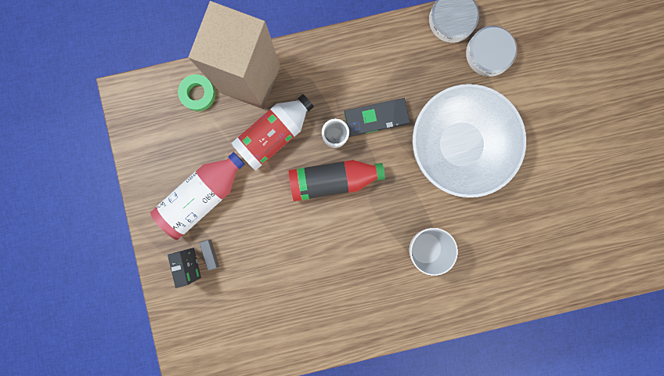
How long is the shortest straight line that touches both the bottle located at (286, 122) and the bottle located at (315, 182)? 38mm
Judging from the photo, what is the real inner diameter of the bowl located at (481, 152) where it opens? 186mm
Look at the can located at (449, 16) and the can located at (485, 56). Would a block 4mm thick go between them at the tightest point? yes
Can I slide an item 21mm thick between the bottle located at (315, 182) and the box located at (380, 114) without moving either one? yes
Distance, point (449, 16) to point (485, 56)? 95mm
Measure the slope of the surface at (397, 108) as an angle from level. 0°
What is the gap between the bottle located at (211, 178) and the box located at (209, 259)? 29mm
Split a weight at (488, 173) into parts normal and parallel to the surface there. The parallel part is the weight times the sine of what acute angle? 33°
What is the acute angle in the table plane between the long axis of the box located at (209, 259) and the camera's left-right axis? 73°
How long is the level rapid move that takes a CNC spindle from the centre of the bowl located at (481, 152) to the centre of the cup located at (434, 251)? 200mm
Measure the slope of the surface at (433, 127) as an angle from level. 28°
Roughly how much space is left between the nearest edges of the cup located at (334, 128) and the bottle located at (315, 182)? 25mm
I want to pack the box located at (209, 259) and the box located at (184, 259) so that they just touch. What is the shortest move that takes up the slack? 18mm
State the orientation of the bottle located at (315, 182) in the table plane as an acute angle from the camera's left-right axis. 9°
